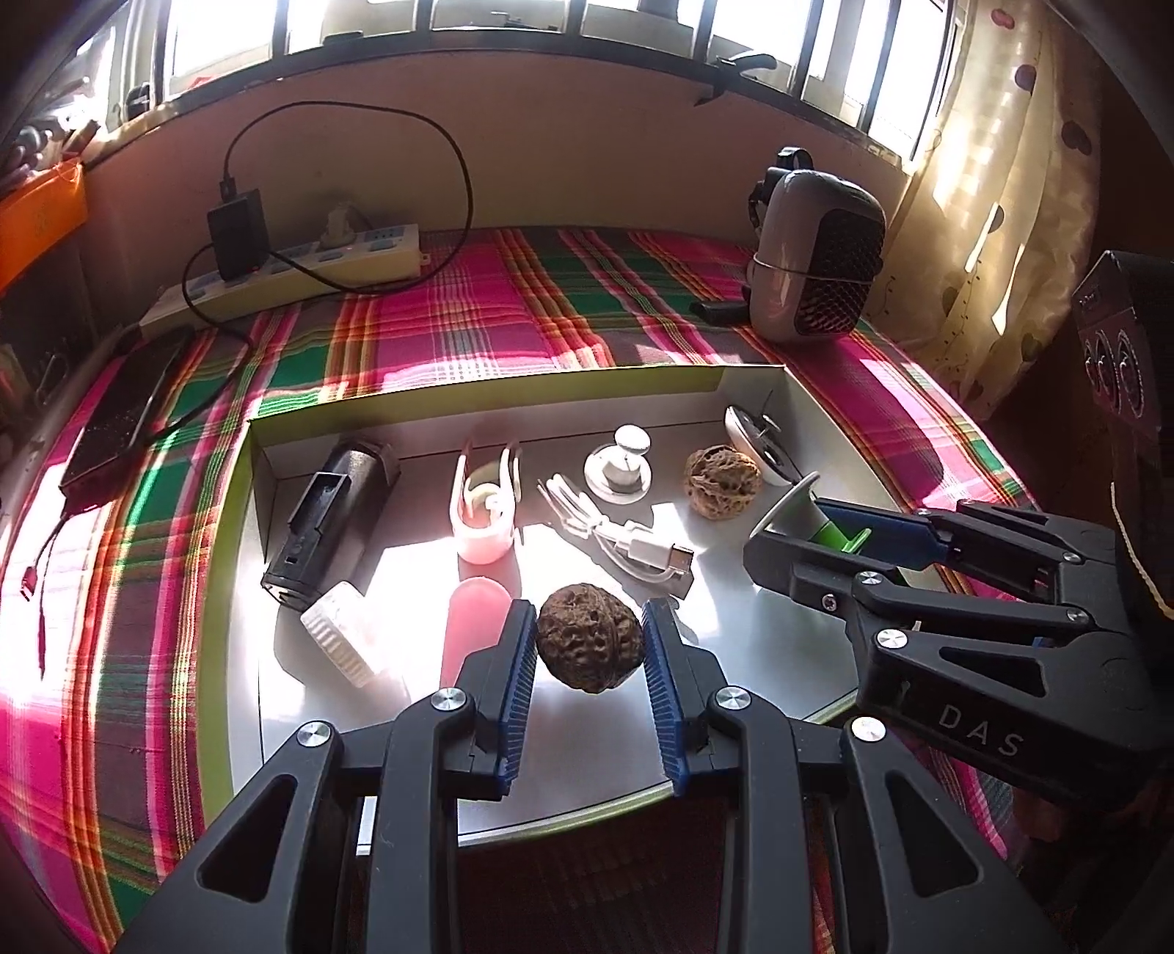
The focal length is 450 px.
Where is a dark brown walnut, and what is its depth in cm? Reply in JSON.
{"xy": [588, 637], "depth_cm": 10.6}
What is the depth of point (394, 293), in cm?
28.0
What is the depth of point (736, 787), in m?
0.06
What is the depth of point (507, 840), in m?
0.07
